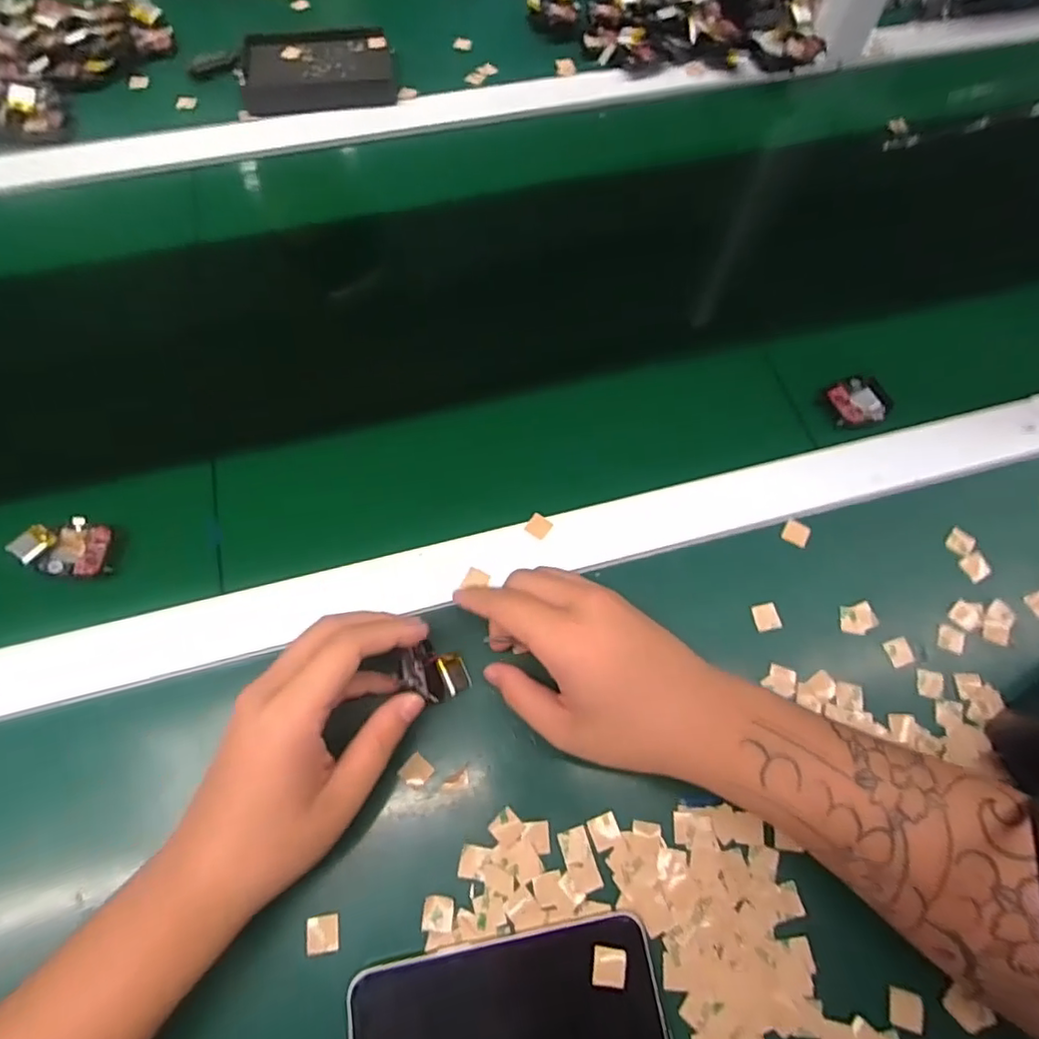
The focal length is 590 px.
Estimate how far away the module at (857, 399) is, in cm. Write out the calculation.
Endpoints: (826, 402), (889, 402)
Physical size: about 4.6 cm
Apparent size = 889 - 826 = 63 px
Depth = focal length * physical size / apparent size = 590 * 4.6 / 63 = 43.1 cm
